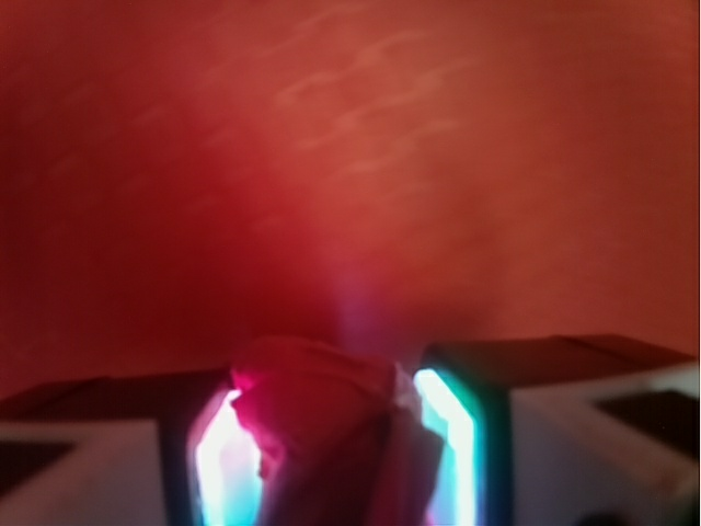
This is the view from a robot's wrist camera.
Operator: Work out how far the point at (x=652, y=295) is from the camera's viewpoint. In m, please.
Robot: 0.113 meters
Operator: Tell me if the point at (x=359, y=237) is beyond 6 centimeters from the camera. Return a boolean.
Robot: true
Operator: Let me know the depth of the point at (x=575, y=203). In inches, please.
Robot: 3.9 inches
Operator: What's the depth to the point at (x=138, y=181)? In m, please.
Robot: 0.079 meters
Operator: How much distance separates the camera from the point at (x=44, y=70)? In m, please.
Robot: 0.069 meters
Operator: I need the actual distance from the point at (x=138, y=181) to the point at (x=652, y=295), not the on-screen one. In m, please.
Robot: 0.157 meters
